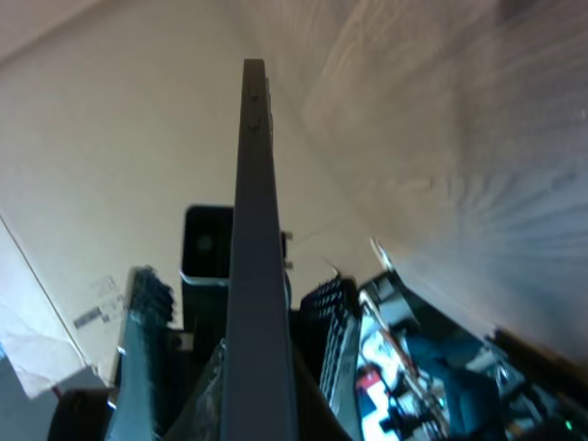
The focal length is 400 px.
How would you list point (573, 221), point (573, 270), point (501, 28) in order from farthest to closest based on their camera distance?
point (573, 270), point (573, 221), point (501, 28)

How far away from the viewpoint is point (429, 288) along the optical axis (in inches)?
26.04

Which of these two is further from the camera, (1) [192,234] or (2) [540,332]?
(2) [540,332]

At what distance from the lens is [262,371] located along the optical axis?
0.063m

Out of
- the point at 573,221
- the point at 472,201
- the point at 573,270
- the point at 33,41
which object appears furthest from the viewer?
the point at 33,41

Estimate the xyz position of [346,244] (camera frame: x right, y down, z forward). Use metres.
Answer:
(0.110, 0.051, 0.866)

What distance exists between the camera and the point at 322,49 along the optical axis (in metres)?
0.447

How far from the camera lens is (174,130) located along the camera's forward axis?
814mm

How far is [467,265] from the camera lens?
1.430ft

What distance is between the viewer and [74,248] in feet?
2.634

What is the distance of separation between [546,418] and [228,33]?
31.86 inches

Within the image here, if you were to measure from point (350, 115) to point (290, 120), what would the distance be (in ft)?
1.175

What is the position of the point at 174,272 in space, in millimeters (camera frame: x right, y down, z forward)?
(-251, 109, 819)

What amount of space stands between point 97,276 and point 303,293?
0.436 m

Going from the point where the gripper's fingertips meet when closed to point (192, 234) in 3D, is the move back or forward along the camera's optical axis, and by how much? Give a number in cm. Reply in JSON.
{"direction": "forward", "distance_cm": 11.7}

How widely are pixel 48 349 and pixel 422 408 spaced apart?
239.5 cm

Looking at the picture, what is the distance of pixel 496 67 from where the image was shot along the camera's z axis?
0.219m

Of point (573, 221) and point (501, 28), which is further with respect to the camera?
point (573, 221)

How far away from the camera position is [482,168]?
0.961 feet

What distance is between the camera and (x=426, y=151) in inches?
14.10

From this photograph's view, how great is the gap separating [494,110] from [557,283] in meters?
0.139

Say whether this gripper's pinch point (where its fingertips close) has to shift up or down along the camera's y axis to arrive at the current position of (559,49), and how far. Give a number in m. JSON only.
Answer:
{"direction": "up", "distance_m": 0.109}

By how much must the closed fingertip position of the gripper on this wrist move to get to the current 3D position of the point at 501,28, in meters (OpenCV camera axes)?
(0.108, -0.129, 0.105)

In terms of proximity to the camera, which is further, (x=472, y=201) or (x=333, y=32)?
(x=333, y=32)

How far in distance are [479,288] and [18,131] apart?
0.888 m

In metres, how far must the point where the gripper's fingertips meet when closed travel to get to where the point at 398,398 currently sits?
3.059

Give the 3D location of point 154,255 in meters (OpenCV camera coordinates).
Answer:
(-0.293, 0.073, 0.817)
